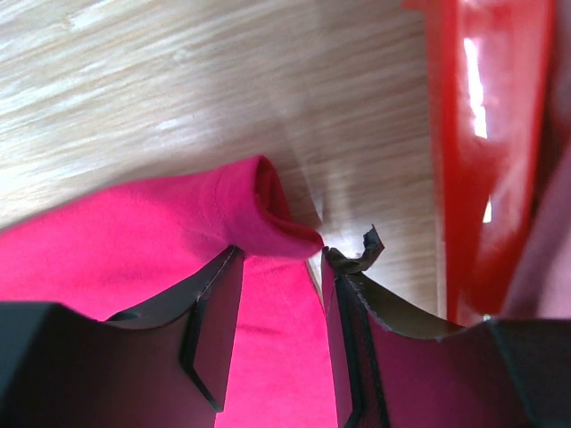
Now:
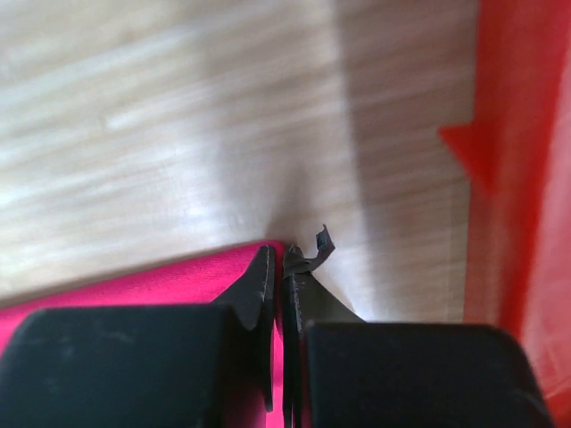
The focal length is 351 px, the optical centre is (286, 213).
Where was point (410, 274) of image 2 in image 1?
[387, 194]
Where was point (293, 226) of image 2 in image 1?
[263, 139]
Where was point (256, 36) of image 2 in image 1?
out of view
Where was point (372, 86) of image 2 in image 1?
out of view
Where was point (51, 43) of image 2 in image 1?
out of view
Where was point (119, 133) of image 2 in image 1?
[86, 36]
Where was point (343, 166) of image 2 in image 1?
[311, 67]
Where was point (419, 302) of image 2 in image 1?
[398, 229]
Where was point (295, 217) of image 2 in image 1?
[266, 129]
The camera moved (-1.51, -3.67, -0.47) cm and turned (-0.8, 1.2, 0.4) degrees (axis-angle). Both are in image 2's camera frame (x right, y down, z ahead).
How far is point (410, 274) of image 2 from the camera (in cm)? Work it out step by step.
Same point in image 1: (387, 194)
Lens distortion: small
With the camera's turn undone = (387, 194) rotated by (0.8, -1.2, -0.4) degrees = (379, 189)
Disparity in y = 189 - 274 = -85 px
Pixels from centre = 189 - 213 = -24 px
Depth = (focal length × move down - pixels from centre × move ahead) / disparity = (351 × (-3.67) - (-24) × (-0.47)) / (-85) = (-1288.17 - 11.28) / (-85) = -1299.45 / (-85) = 15.3 cm
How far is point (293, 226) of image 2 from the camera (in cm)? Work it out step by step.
Same point in image 1: (263, 139)
Lens distortion: small
With the camera's turn undone = (263, 139) rotated by (0.8, -1.2, -0.4) degrees = (255, 134)
Disparity in y = 134 - 226 = -92 px
Pixels from centre = 134 - 213 = -79 px
Depth = (focal length × move down - pixels from centre × move ahead) / disparity = (351 × (-3.67) - (-79) × (-0.47)) / (-92) = (-1288.17 - 37.13) / (-92) = -1325.3 / (-92) = 14.4 cm
